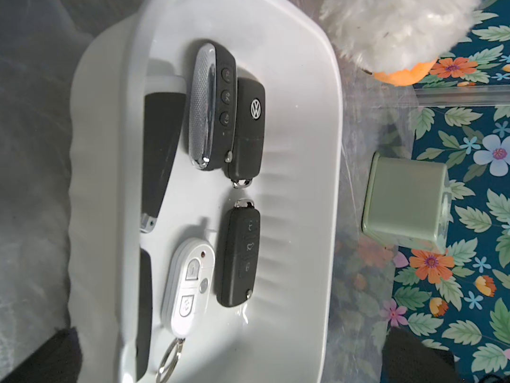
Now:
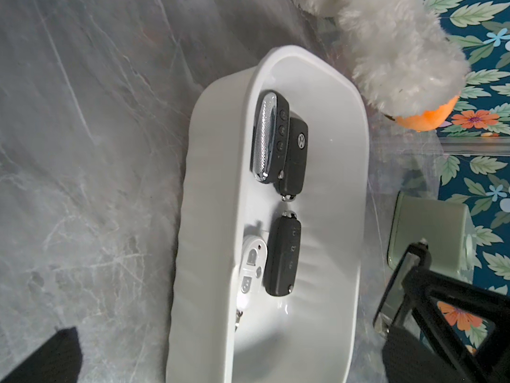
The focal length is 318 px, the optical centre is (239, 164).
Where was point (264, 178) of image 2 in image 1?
[205, 165]
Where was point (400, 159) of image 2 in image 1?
[375, 114]
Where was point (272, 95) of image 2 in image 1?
[209, 46]
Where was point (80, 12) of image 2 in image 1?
out of view
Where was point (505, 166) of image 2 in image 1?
[479, 116]
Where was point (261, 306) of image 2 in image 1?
[212, 321]
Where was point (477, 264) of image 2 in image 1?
[450, 219]
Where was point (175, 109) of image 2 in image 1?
[44, 75]
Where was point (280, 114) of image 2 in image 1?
[223, 74]
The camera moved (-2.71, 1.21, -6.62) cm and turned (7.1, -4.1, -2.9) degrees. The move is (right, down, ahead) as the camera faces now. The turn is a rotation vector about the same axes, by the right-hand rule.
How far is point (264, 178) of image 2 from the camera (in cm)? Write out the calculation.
Same point in image 1: (205, 165)
Lens distortion: small
With the camera's turn undone = (205, 165) rotated by (-7.1, 4.1, 2.9) degrees = (227, 203)
Shift in x = 227 - 264 = -37 px
Pixels from centre = 227 - 239 = -12 px
Depth = (focal length × move right - pixels from centre × move ahead) / shift = (318 × (-2.71) - (-12) × (-6.62)) / (-37) = (-861.78 - 79.44) / (-37) = -941.22 / (-37) = 25.4 cm
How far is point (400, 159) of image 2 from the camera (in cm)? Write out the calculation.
Same point in image 1: (375, 114)
Lens distortion: small
With the camera's turn undone = (375, 114) rotated by (-7.1, 4.1, 2.9) degrees = (403, 160)
Shift in x = 403 - 400 = 3 px, too small to triangulate
Estimated depth ≈ 56.8 cm
